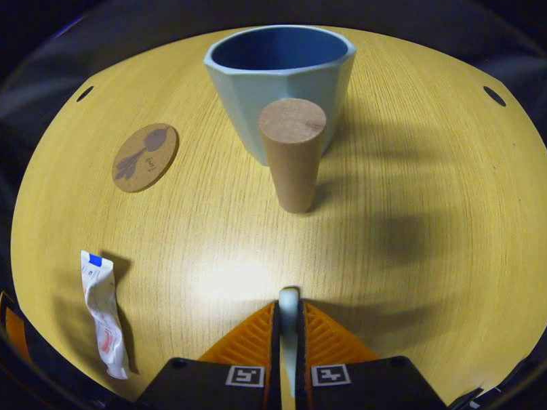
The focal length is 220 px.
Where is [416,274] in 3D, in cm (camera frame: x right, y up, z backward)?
(10.4, -5.6, -12.8)

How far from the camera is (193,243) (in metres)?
0.156

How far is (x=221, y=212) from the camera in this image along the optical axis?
0.161 metres

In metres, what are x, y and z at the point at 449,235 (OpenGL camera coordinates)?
(0.141, -0.025, -0.132)

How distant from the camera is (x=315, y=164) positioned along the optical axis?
82 mm

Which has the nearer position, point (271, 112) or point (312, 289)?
point (271, 112)

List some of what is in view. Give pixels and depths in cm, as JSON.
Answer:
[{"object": "worktop", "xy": [432, 192], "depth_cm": 14.5}, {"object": "toothbrush", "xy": [289, 306], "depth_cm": 12.6}, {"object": "blue cup", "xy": [280, 83], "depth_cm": 8.0}]

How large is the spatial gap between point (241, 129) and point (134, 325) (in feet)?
0.674

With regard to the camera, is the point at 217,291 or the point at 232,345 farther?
the point at 217,291

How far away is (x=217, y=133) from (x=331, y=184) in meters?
0.112

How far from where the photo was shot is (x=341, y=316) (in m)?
0.127

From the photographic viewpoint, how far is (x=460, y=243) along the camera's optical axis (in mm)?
128

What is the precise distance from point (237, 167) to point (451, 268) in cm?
19.7

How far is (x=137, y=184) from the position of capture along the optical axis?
176 millimetres

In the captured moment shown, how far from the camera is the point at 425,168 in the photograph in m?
0.152

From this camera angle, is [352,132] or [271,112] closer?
[271,112]

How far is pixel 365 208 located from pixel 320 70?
4.36 inches

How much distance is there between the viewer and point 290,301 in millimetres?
128
